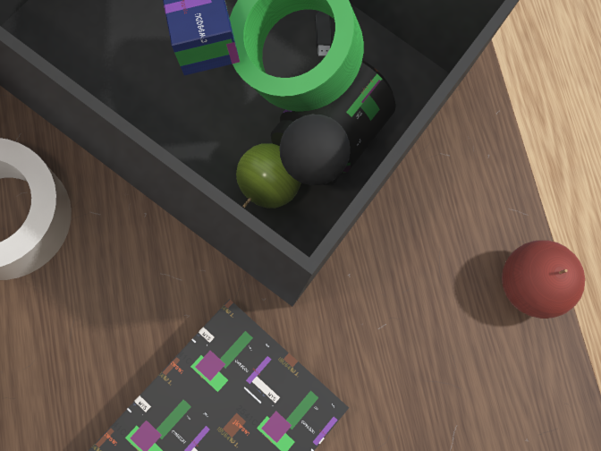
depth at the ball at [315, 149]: 0.473 metres
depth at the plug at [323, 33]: 0.633 metres
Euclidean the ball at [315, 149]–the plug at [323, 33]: 0.212 metres
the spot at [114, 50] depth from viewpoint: 0.617 metres
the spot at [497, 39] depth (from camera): 1.401 metres
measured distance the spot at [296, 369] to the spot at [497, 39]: 1.120 metres
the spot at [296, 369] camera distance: 0.529 metres
